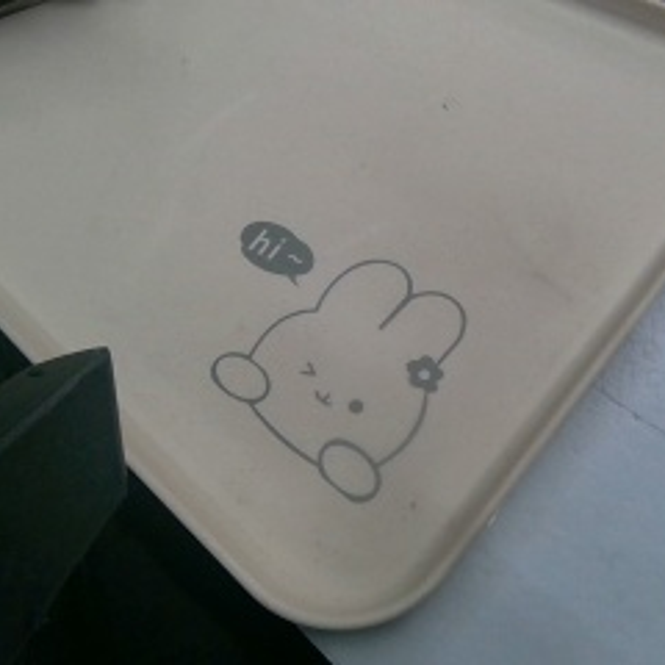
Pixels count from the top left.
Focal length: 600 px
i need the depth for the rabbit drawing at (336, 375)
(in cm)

19.2 cm

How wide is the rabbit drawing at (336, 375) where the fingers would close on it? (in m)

0.066 m

